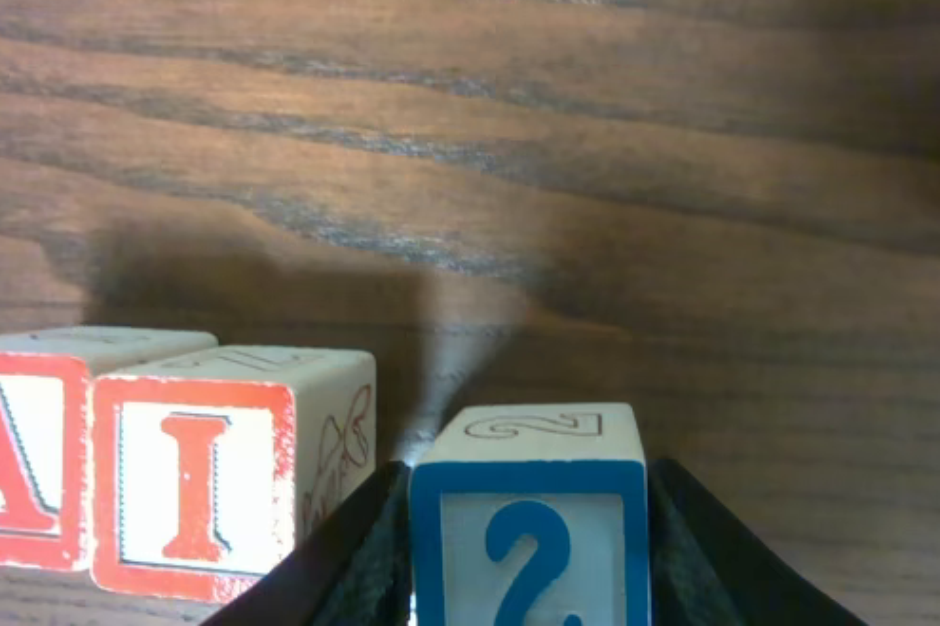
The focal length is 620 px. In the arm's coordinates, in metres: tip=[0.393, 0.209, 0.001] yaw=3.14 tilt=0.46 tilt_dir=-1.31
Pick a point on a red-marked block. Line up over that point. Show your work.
Red-marked block: pixel (232, 433)
Where the gripper would land: (519, 507)
Offset right in the picture ≈ -0.035 m
Offset up in the picture ≈ 0.015 m
Picture right, in the arm's axes = (cos(yaw), sin(yaw)) = (cos(3.14), sin(3.14)) = (-1.000, 0.002)
Picture up, in the arm's axes = (-sin(yaw), cos(yaw)) = (-0.002, -1.000)
Move = offset right * picture right + offset up * picture up = -0.035 * (-1.000, 0.002) + 0.015 * (-0.002, -1.000) = (0.035, -0.015) m
Goal = tip + move = (0.393, 0.209) + (0.035, -0.015) = (0.428, 0.194) m
Length of the move = sqrt(0.035^2 + (-0.015)^2) = 0.038 m
Lined up before the move (within 0.02 m)? 0.038 >= 0.02, so no
